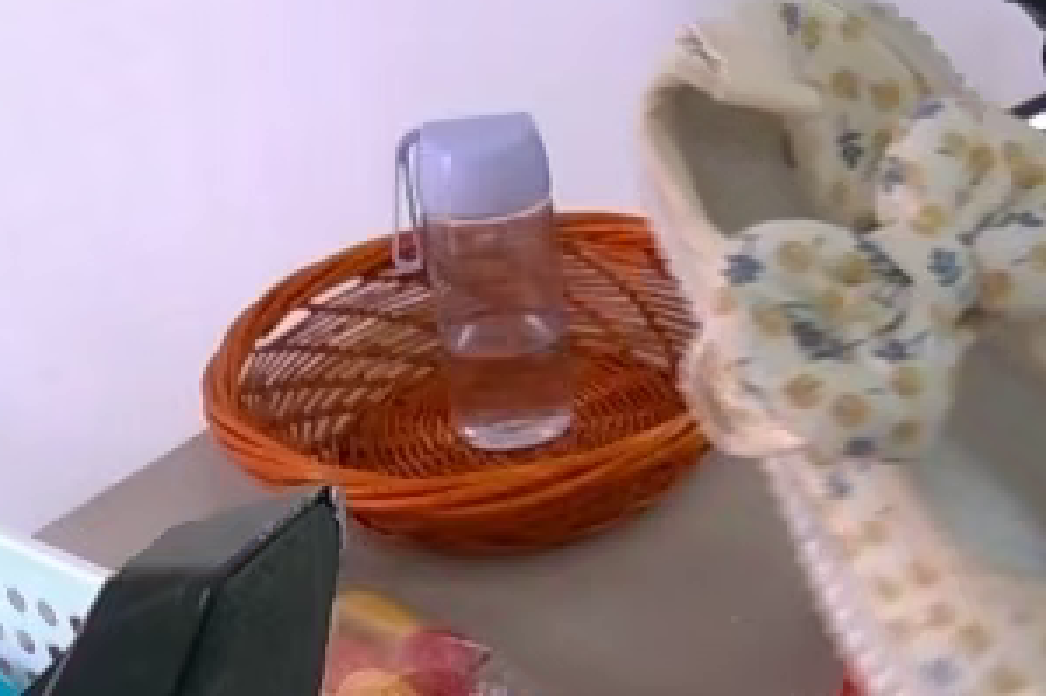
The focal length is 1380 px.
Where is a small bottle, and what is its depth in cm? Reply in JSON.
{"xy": [491, 264], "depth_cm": 55.5}
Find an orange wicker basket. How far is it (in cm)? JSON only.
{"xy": [421, 365], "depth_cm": 64.8}
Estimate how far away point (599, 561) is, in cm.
54.8
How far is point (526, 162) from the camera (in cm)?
54.3
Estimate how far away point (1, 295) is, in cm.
66.7
